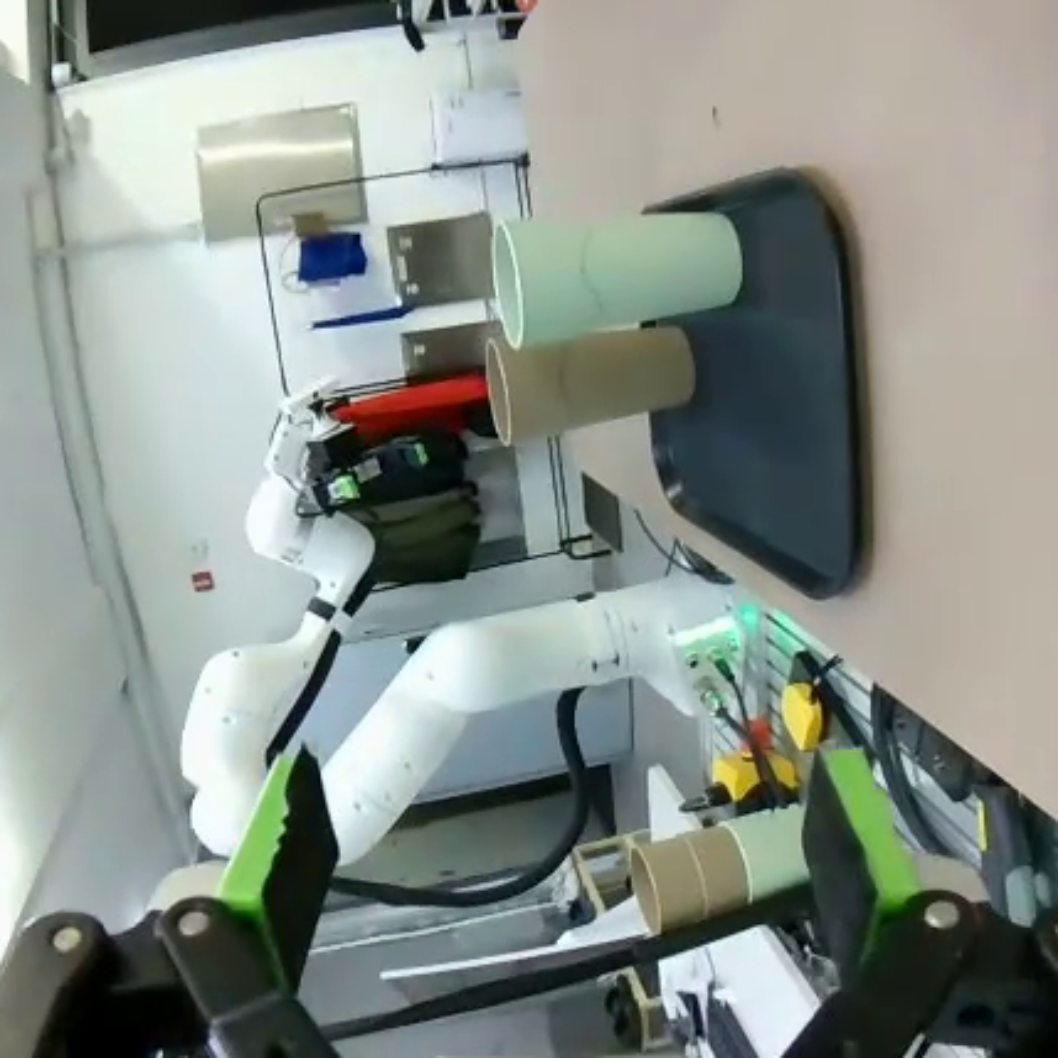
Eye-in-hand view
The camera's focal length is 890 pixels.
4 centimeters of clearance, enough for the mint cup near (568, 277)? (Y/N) N
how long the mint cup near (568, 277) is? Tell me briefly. About 16.9 centimeters.
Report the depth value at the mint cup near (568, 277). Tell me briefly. Depth: 54.1 centimeters.
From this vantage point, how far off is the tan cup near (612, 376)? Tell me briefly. 67.8 centimeters, roughly.
